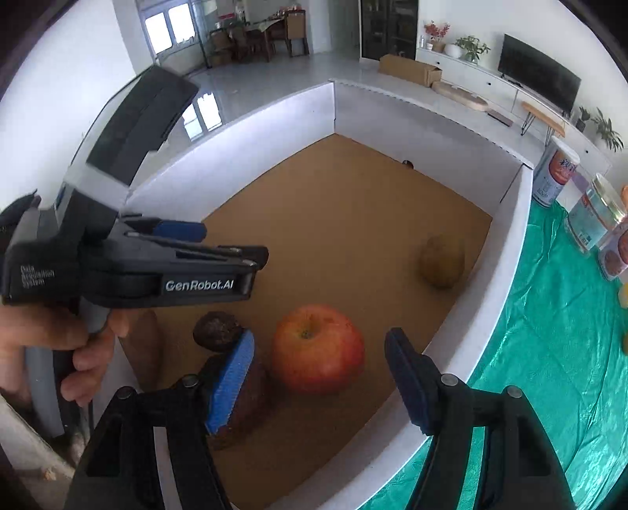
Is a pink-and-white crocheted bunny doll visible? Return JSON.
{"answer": false}
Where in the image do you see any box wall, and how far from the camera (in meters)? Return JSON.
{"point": [499, 275], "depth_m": 0.121}
